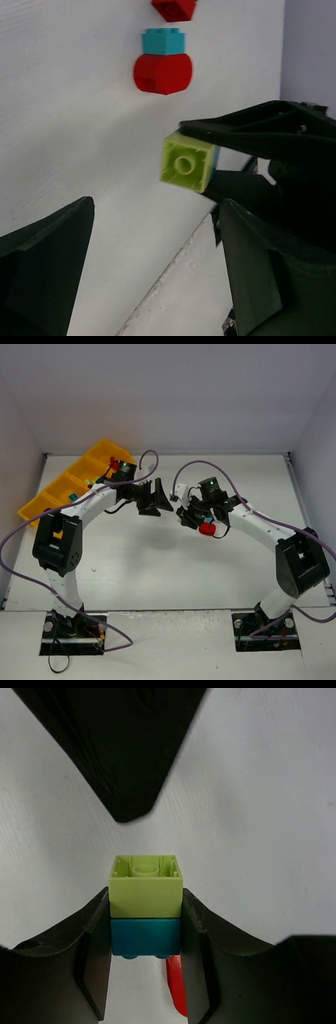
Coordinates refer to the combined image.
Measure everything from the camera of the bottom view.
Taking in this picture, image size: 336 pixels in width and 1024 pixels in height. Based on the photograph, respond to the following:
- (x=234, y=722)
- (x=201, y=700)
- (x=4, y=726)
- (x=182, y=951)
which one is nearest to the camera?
(x=201, y=700)

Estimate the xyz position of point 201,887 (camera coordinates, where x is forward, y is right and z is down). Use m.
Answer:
(0.254, 0.030, 0.029)

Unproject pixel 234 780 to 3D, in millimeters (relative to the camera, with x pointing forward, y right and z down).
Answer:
(254, 60, -68)

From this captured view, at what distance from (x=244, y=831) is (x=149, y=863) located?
14.3 centimetres

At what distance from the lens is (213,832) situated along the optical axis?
0.832 feet

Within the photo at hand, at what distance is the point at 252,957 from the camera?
4.3 centimetres

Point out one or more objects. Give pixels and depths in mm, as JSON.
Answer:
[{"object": "yellow-green lego", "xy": [145, 885], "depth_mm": 115}]

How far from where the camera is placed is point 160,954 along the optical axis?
12.8 centimetres

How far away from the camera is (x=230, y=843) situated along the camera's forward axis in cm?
25.7

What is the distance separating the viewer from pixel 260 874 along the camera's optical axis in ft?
0.86

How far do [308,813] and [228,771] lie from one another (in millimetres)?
86

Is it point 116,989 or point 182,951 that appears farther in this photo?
point 116,989

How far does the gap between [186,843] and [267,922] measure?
10.8 cm

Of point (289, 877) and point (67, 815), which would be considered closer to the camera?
point (67, 815)

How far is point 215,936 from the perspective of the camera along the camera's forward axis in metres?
0.08

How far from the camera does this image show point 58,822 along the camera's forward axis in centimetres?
23.2

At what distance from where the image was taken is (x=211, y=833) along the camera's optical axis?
25.3 centimetres
